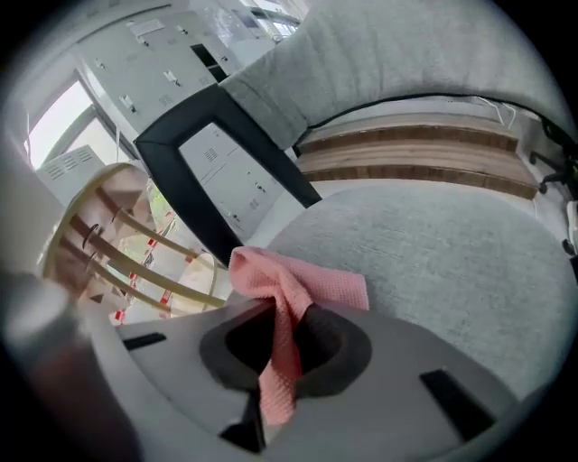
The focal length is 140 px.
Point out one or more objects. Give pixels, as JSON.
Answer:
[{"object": "pink cloth", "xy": [291, 288]}]

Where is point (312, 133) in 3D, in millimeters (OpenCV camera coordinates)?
(233, -956, 1196)

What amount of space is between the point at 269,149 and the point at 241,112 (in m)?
0.056

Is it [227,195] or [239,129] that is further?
[227,195]

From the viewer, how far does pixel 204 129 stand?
0.647 meters

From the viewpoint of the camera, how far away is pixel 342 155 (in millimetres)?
857

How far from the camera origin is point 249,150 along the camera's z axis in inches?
5.89

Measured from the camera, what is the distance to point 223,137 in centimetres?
73.8

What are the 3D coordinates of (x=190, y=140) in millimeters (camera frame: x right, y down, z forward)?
(-587, -525, 613)

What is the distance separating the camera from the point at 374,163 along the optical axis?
65.4cm

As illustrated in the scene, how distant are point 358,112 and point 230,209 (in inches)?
53.79

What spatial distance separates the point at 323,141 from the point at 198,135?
3.037 ft

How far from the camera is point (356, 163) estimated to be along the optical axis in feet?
2.403

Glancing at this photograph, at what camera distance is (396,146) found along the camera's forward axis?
639 millimetres

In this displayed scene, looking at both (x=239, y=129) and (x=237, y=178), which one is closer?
(x=239, y=129)

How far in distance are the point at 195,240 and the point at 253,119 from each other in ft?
3.210

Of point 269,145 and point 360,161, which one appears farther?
point 360,161

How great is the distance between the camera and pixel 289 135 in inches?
6.21
